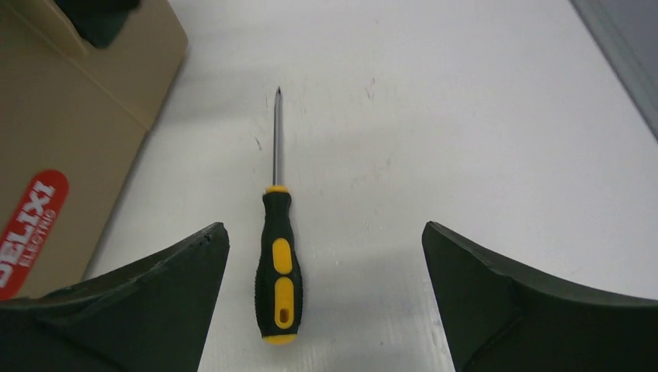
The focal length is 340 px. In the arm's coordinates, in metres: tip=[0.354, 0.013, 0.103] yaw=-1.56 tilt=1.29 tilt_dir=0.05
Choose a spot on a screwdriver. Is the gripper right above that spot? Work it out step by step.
Screwdriver: pixel (279, 291)
Going straight down, the gripper lands at: (343, 265)
Offset right in the picture ~ -0.036 m
Offset up in the picture ~ -0.020 m
Picture right, in the arm's axes = (cos(yaw), sin(yaw)) = (cos(-1.56), sin(-1.56)) = (0.011, -1.000)
Picture up, in the arm's axes = (-sin(yaw), cos(yaw)) = (1.000, 0.011)
Move = offset right * picture right + offset up * picture up = -0.036 * (0.011, -1.000) + (-0.020) * (1.000, 0.011) = (-0.020, 0.036) m
Goal = tip + move = (0.354, 0.013) + (-0.020, 0.036) = (0.334, 0.049) m
Length of the move = sqrt((-0.020)**2 + 0.036**2) = 0.041 m
Lined up (within 0.02 m)? 0.041 >= 0.02, so no
